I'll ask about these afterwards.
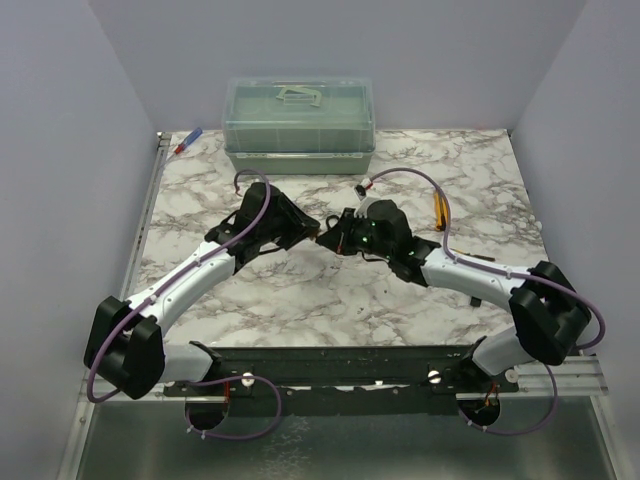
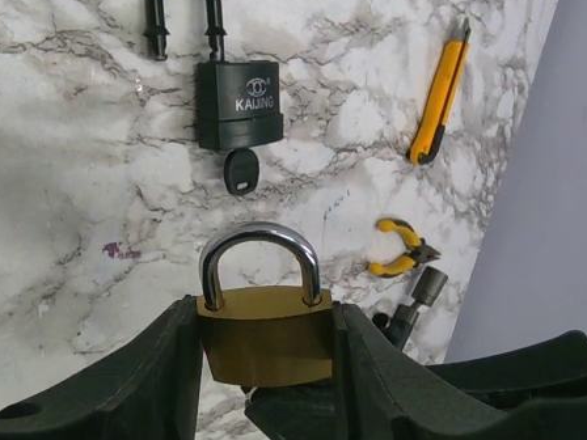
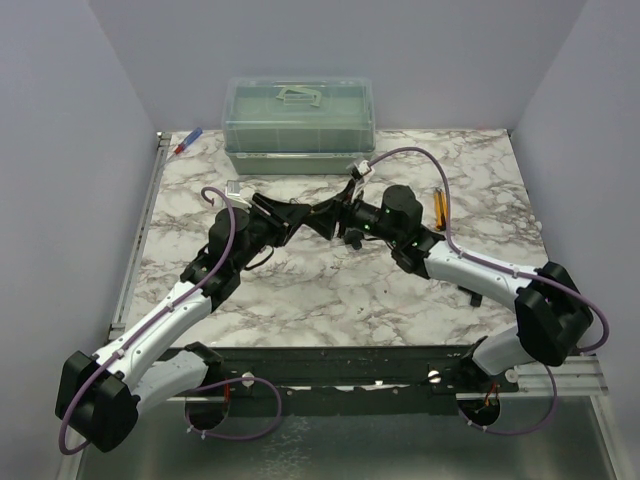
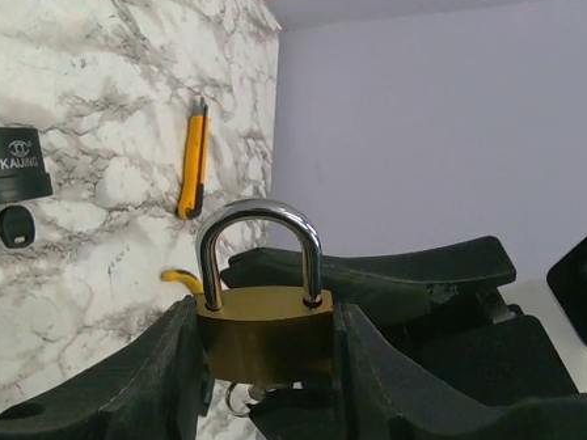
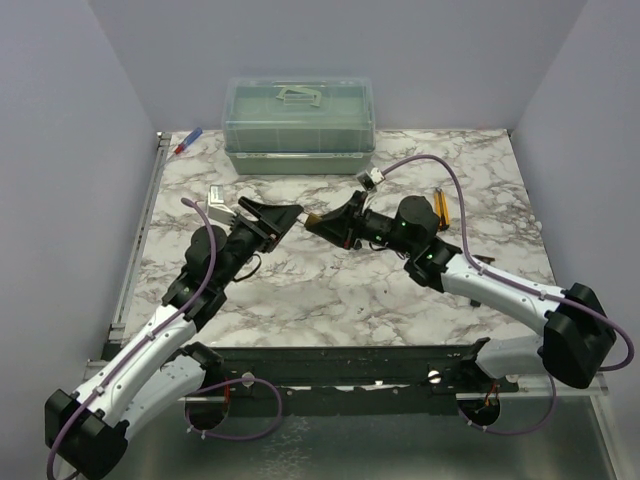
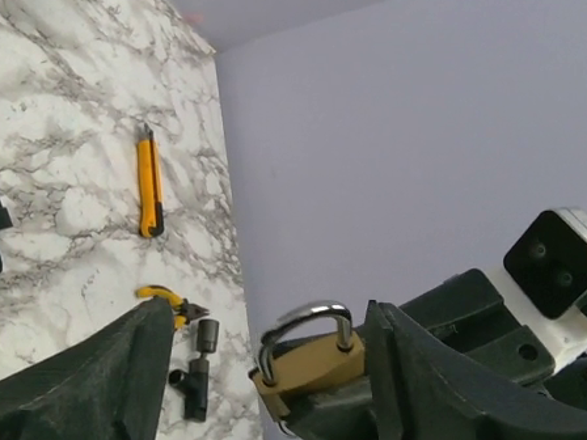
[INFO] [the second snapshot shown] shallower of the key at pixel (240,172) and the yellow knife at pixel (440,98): the key
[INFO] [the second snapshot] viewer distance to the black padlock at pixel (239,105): 29 cm
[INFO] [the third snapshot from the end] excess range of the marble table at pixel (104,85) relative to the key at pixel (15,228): 12 cm
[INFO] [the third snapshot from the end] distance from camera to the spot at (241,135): 75 cm
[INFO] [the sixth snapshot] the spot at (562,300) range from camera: 24 cm
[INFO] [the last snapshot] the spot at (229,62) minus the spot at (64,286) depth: 51 cm
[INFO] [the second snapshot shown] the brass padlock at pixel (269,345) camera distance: 13 cm
